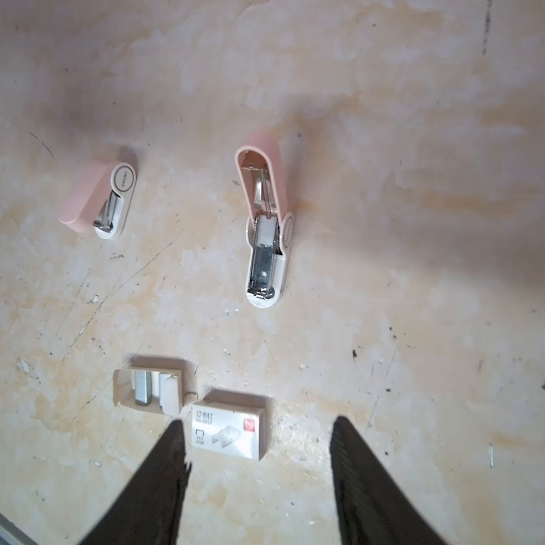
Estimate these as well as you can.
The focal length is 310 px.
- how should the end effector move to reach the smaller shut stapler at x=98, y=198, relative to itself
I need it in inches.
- left: 4.9 in, then up: 0.9 in, then forward: 7.3 in
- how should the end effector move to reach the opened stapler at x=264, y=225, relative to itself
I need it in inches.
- right: 0.3 in, then up: 0.7 in, then forward: 5.4 in
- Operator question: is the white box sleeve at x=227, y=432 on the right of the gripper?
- no
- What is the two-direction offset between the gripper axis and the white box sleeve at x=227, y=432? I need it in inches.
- left: 0.7 in, then down: 4.4 in
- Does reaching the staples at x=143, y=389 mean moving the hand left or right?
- left
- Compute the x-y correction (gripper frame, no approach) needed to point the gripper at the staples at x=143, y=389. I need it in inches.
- left: 3.6 in, then down: 4.6 in
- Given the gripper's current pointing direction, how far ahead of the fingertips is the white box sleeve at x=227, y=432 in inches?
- approx. 3.4 in
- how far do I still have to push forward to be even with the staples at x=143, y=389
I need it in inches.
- approx. 5.0 in
